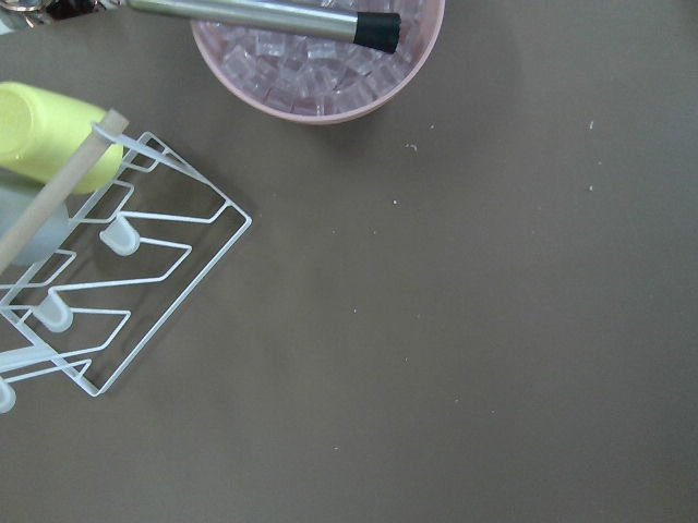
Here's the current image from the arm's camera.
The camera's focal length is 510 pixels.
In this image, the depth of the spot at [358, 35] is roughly 400 mm.
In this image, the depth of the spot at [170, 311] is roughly 486 mm.
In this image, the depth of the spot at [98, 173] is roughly 392 mm.
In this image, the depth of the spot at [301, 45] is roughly 430 mm.
